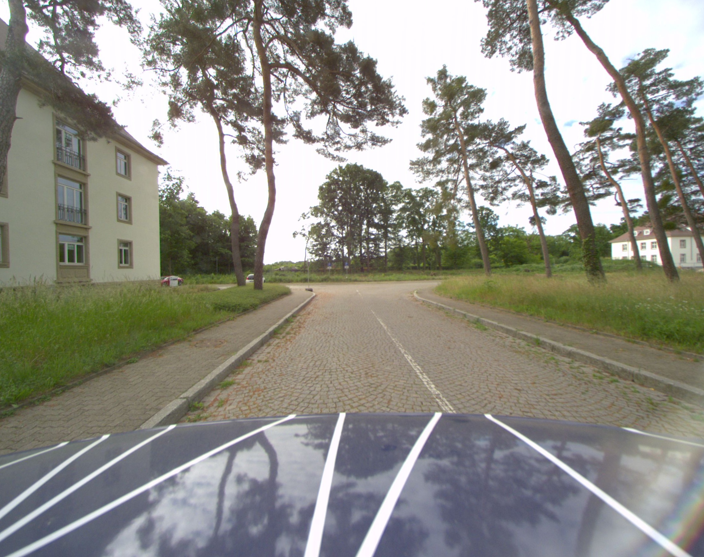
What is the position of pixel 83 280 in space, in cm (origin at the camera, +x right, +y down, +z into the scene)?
(-1734, 15, 1772)

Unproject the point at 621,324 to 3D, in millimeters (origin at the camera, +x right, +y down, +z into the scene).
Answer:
(5866, 1001, 6404)

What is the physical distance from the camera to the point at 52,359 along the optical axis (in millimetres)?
4155

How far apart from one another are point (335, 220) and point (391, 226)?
1453 cm

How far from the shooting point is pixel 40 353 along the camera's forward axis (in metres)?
3.89

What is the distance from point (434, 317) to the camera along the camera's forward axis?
10617 mm

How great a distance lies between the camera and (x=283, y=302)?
590 inches

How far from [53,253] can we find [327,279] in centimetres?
2804

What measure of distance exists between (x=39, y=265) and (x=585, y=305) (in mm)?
24706

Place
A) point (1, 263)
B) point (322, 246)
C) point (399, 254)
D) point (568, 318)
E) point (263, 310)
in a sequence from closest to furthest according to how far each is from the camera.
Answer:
point (568, 318)
point (263, 310)
point (1, 263)
point (322, 246)
point (399, 254)

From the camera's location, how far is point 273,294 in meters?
15.5

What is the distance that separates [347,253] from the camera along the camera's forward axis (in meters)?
73.8

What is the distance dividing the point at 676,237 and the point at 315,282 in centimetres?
9988

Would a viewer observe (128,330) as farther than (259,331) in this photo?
No

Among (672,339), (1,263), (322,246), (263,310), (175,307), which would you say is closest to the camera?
(672,339)

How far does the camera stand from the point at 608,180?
35.4 meters

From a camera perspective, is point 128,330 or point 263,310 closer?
point 128,330

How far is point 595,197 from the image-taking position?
122 feet

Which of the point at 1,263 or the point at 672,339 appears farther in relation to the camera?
the point at 1,263

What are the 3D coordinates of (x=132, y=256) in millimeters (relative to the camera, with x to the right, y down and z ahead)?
(-17528, -1789, 21969)

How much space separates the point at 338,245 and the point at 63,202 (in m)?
63.4

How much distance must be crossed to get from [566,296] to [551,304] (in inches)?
20.4

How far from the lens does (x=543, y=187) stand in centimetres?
2895
